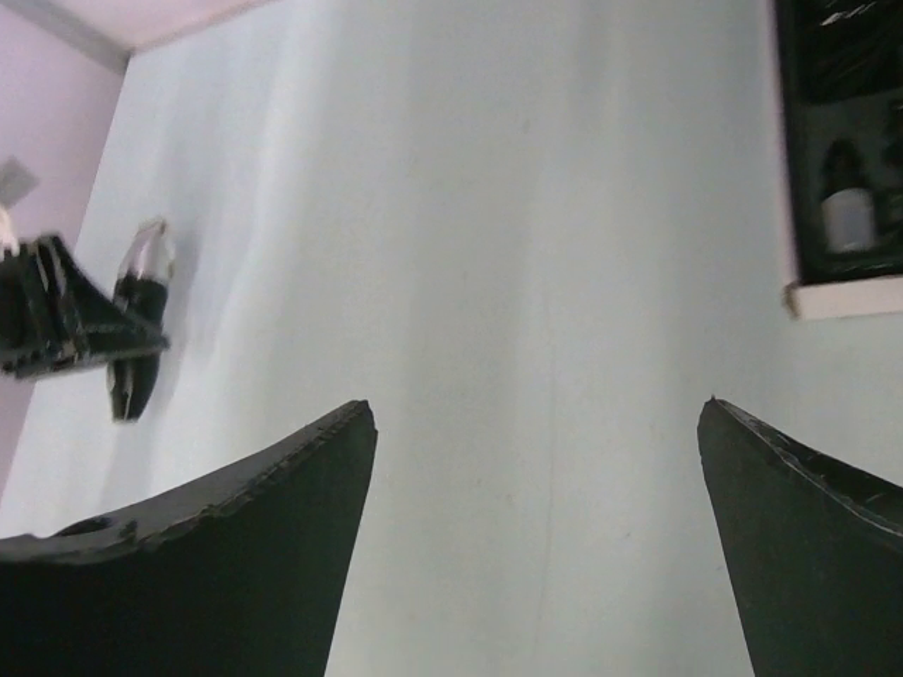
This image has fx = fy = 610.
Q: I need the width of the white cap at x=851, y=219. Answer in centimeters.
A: 2.1cm
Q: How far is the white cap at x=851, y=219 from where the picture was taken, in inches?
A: 11.5in
